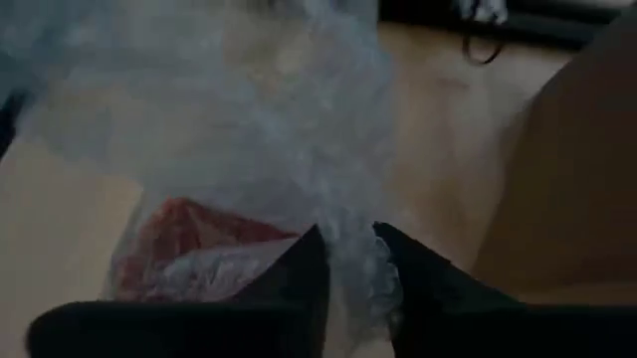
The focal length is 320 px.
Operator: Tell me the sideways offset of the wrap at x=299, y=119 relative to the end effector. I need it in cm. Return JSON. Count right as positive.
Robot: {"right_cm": -3.1}
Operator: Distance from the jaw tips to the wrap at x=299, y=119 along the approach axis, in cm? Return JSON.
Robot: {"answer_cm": 20.3}
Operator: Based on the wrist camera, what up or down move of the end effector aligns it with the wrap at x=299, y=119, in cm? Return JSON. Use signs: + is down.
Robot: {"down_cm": -0.3}
